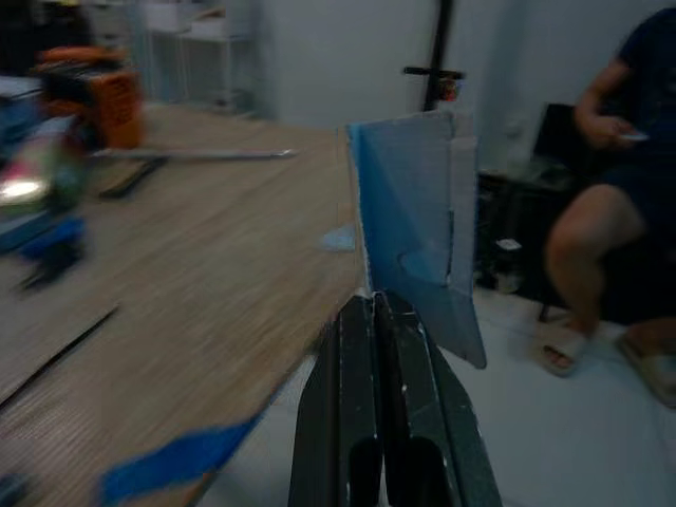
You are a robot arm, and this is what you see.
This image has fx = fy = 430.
Quick one: depth of the surface at (x=203, y=297), in centimeters? A rough figure will do. Number only.

31

In this image, which is closer: the surface at (x=426, y=356) or the surface at (x=40, y=254)?

surface at (x=426, y=356)

Which object lies further away from the lens, the surface at (x=89, y=316) or the surface at (x=287, y=162)?

surface at (x=287, y=162)

Between the surface at (x=397, y=169) and the surface at (x=134, y=339), what's closest to the camera?

surface at (x=397, y=169)

